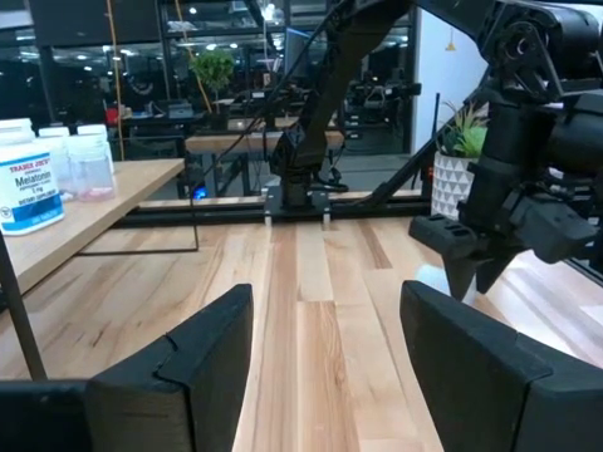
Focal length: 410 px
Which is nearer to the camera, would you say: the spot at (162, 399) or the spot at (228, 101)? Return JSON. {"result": "spot at (162, 399)"}
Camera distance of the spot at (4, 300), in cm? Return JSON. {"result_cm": 22.3}
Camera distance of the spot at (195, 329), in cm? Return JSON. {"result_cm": 7.6}
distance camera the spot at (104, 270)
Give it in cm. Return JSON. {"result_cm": 58.8}
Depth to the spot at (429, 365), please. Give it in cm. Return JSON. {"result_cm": 8.9}
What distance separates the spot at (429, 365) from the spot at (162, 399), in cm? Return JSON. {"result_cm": 6.0}
